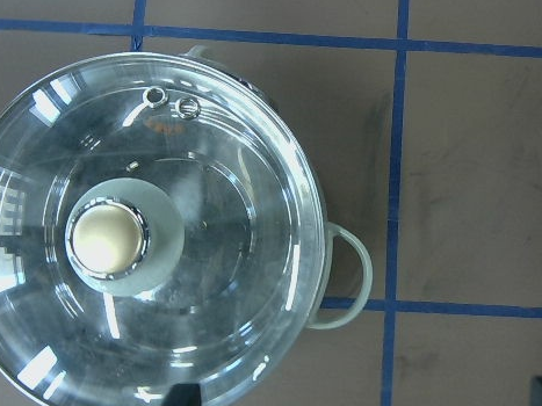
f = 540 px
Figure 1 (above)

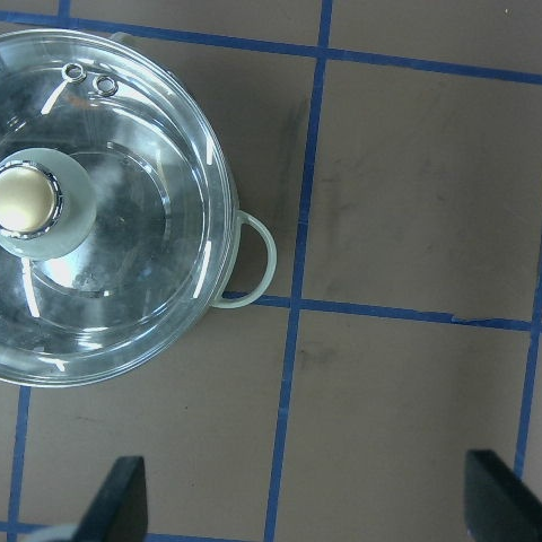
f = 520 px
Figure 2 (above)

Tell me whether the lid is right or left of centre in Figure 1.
Left.

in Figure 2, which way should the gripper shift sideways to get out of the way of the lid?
Right.

